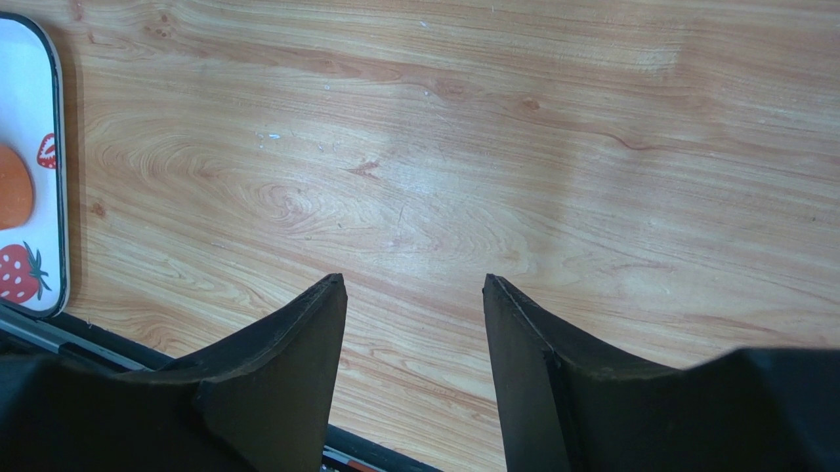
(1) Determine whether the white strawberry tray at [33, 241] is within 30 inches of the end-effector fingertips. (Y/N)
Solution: Y
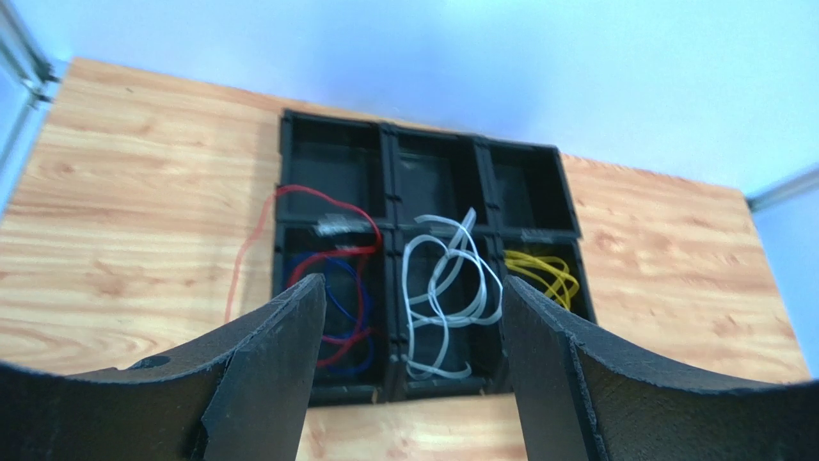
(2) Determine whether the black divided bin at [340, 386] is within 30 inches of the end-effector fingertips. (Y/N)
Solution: Y
